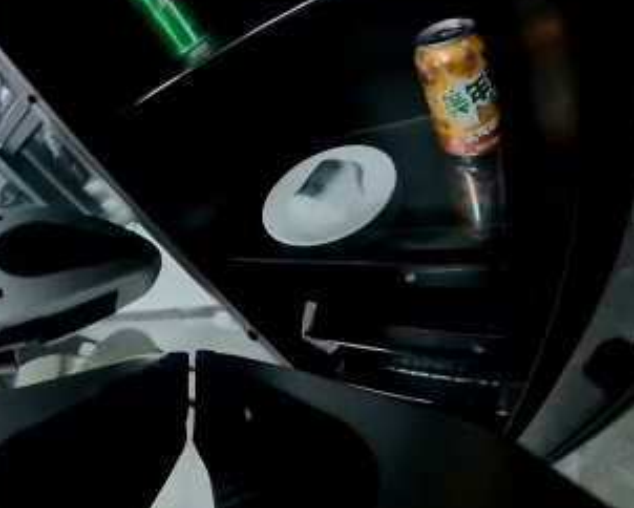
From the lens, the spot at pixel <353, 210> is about 316 mm away.
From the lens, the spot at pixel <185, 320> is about 1311 mm away.
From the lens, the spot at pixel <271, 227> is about 344 mm away.
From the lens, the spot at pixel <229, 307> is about 391 mm away.
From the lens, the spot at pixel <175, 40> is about 242 mm away.
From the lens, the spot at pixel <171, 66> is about 268 mm away.
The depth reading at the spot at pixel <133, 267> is 143 mm.
